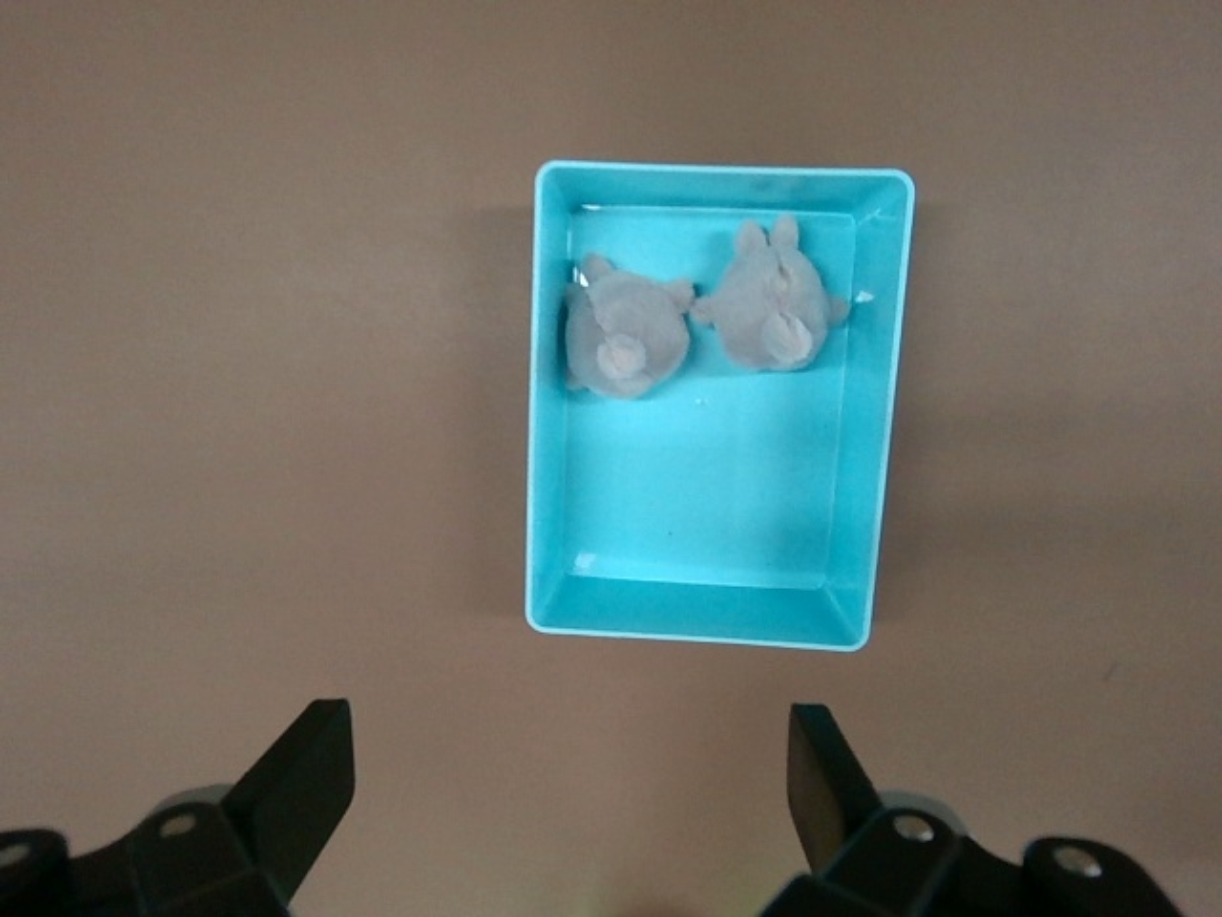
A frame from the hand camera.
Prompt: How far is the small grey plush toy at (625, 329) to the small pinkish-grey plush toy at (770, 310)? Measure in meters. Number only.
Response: 0.099

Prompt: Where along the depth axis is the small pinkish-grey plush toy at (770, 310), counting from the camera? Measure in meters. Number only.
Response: 0.502

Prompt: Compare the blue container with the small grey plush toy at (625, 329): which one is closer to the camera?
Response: small grey plush toy

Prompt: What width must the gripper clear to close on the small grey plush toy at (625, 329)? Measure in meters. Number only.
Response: 0.090

